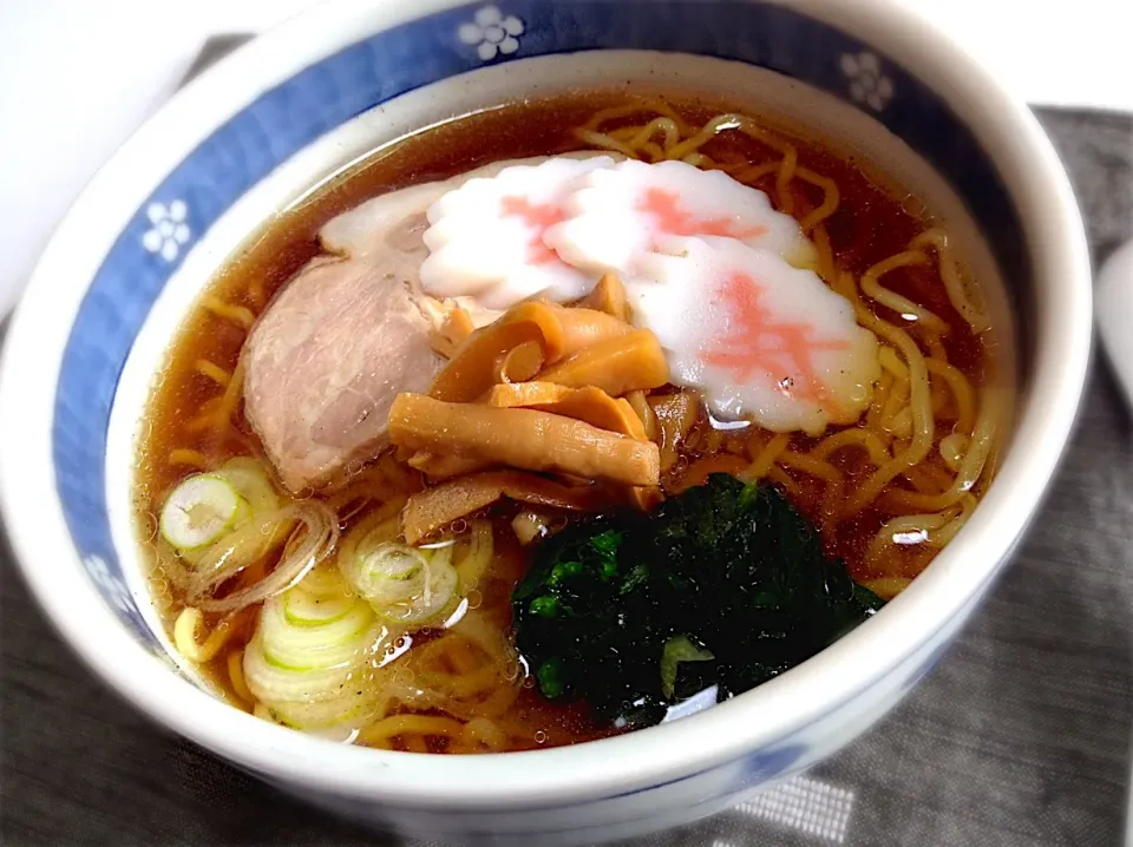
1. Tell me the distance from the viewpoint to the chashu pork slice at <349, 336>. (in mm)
The camera is 348 mm from the chashu pork slice at <349, 336>.
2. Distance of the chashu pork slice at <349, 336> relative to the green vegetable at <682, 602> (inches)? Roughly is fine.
The distance is about 4 in.
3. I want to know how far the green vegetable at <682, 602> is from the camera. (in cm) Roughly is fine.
Looks like 28 cm.
